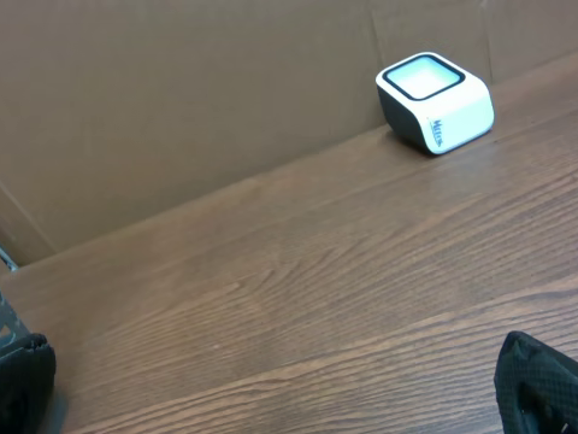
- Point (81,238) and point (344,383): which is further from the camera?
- point (81,238)
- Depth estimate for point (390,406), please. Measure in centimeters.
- approximately 24.9 cm
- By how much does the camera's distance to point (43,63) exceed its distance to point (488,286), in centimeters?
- approximately 24.7 cm
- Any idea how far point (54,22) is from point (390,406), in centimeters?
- approximately 61.3 cm
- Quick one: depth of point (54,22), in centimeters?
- approximately 51.8 cm
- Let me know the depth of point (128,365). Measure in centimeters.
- approximately 36.1 cm
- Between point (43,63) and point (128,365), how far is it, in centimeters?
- approximately 46.0 cm
